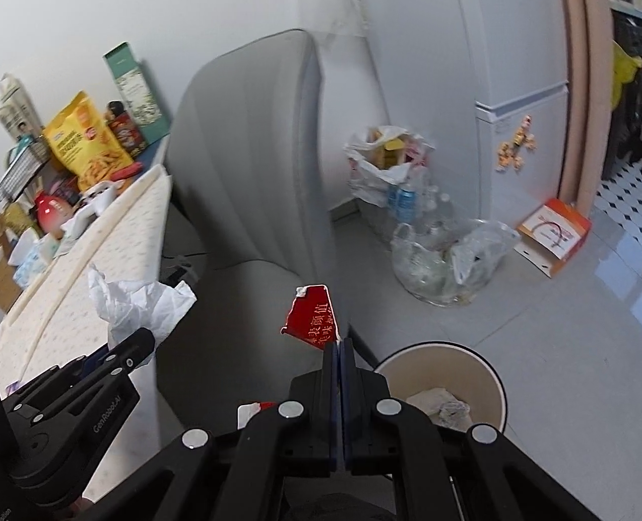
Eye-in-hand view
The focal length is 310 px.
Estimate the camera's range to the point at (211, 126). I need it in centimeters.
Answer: Its depth is about 55.9 centimeters.
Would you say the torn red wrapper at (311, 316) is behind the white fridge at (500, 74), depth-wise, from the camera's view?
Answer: No
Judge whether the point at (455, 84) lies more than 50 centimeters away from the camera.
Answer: Yes
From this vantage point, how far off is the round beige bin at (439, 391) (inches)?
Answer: About 23.4 inches.
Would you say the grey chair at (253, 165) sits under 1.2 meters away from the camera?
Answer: Yes
